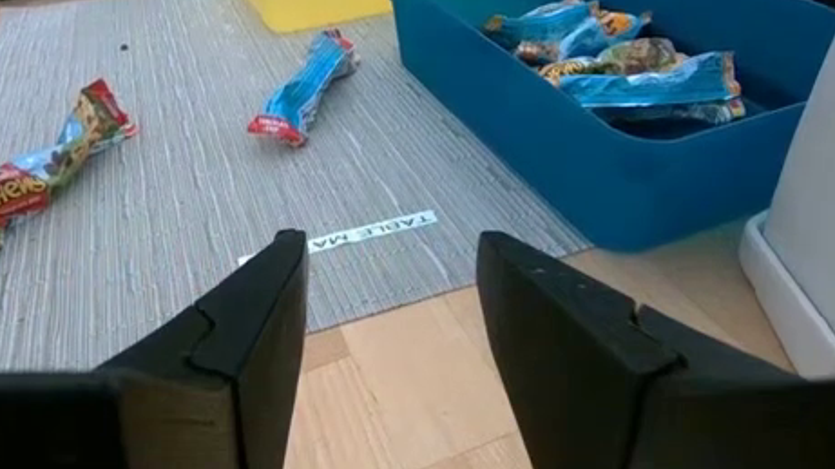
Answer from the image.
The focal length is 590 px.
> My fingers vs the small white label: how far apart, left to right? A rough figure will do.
That's 3 centimeters to the right.
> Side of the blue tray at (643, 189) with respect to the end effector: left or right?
Looks like right.
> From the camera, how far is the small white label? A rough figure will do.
Somewhere near 29 centimeters.
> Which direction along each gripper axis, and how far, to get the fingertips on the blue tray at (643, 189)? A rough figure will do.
Move 11 centimeters to the right, 4 centimeters down and 12 centimeters forward.
